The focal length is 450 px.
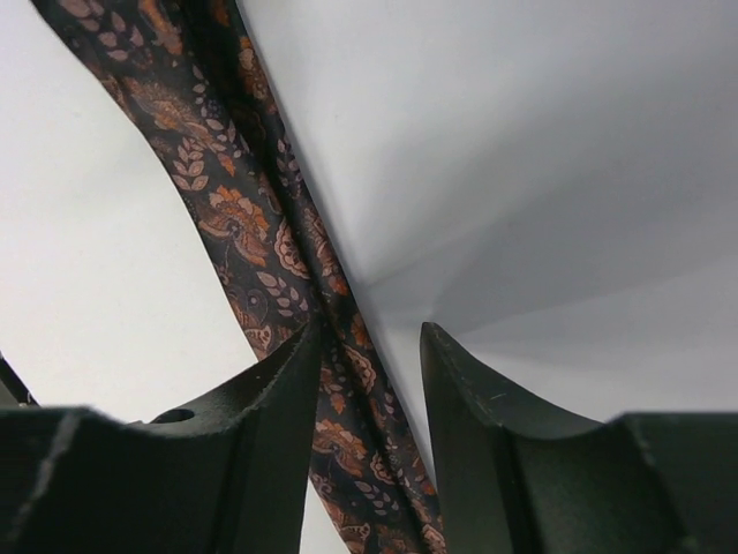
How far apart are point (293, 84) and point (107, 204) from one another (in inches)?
3.64

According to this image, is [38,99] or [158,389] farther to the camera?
[158,389]

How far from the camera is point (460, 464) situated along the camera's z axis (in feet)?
0.261

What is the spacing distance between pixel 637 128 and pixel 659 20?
1.01 inches

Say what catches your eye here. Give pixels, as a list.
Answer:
- tie (248,231)

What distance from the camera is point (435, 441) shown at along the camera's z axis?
0.115 m

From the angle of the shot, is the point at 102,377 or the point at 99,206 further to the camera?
the point at 102,377

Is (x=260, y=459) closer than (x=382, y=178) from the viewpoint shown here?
Yes

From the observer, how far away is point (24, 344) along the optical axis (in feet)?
0.714

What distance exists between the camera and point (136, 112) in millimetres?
145

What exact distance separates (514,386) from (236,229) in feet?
0.349

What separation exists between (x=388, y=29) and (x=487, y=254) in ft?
0.238

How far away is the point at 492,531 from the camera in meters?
0.066

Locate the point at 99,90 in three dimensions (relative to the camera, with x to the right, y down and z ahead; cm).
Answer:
(-9.7, -6.6, 15.7)

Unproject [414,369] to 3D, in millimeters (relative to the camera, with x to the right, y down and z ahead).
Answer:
(16, 34, 163)

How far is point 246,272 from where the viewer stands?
15.7cm

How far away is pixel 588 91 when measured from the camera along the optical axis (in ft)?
0.388

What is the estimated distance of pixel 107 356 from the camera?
0.670ft
